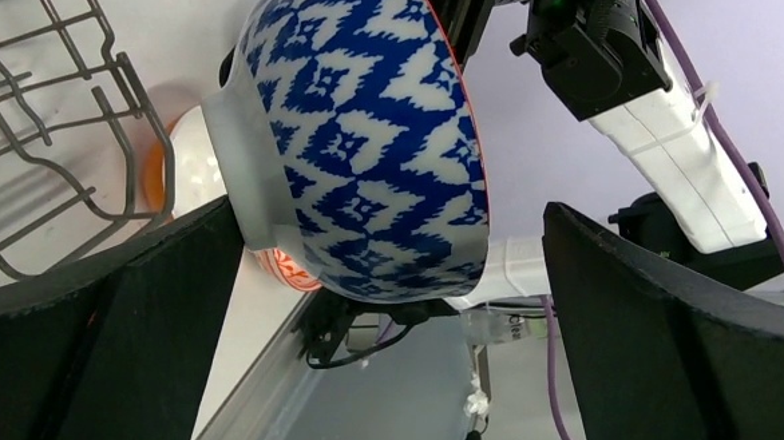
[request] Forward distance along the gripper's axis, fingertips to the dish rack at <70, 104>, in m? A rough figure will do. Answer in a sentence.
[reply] To be level with the dish rack at <70, 104>, the gripper must still advance 0.17 meters.
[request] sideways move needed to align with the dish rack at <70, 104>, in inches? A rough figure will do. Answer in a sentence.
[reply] For the fingers to line up with the dish rack at <70, 104>, the hand should shift 9 inches to the left.
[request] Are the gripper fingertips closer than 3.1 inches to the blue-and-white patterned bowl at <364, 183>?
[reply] Yes.
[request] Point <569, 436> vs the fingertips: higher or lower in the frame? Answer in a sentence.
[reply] In the frame, point <569, 436> appears lower than the fingertips.
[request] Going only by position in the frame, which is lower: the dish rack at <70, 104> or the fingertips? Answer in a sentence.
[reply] In the frame, the fingertips appear lower than the dish rack at <70, 104>.
